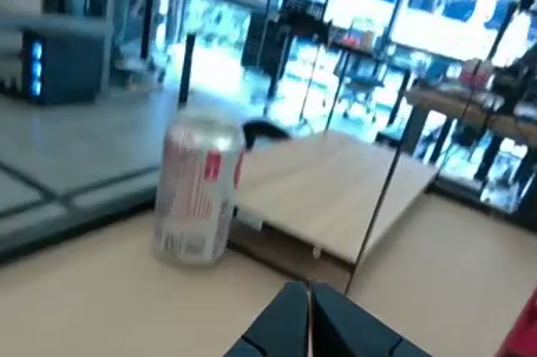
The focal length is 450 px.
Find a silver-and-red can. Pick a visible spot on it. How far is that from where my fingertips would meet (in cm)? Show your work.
Where the fingertips would meet: at (306, 304), depth ≈ 11.0 cm
Silver-and-red can: at (204, 144), depth ≈ 34.5 cm
Forward = object depth − fingertip depth = 34.5 − 11.0 = 23.5 cm
Right of the fingertips ≈ -5.7 cm
Down from the fingertips ≈ -8.1 cm
Straight-line distance = √(forward² + right² + down²) = √(23.5² + (-5.7)² + (-8.1)²) = 25.5 cm
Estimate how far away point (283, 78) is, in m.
4.126
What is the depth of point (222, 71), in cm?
443.4
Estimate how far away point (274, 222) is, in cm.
41.3
